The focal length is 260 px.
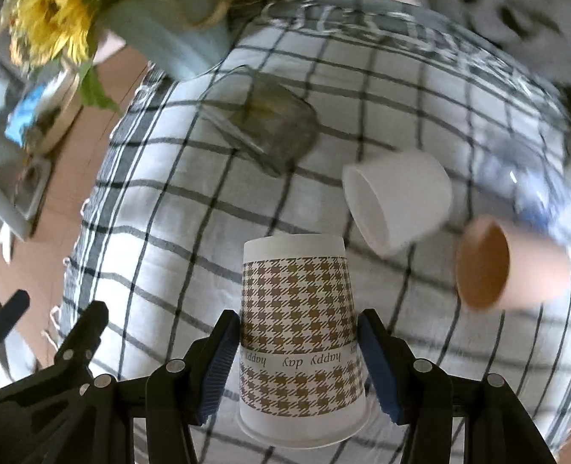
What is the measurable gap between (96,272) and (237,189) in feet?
0.63

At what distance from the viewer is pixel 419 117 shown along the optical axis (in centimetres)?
22.1

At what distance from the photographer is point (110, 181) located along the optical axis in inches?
10.28

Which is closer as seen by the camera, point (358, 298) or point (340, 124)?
point (358, 298)

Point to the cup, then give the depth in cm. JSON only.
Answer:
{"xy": [299, 330], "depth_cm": 9.5}

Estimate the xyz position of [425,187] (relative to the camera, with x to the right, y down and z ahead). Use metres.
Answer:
(0.089, -0.030, 0.150)

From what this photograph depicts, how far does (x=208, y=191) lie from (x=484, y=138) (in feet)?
0.96

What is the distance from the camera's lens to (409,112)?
0.733 ft

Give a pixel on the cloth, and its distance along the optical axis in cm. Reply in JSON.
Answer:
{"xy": [167, 219], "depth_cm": 23.7}

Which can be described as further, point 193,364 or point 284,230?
point 284,230

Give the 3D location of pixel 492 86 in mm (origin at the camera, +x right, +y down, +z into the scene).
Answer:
(259, -192, 215)

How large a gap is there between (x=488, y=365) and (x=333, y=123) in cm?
27.6

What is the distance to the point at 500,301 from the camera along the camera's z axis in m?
0.13

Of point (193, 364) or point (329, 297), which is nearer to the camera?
point (193, 364)

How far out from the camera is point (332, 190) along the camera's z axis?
8.67 inches

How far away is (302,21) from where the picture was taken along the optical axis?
0.27 metres

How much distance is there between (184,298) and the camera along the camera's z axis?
219 millimetres

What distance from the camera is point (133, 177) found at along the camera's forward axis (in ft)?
0.84

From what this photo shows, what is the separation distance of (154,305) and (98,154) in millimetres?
233
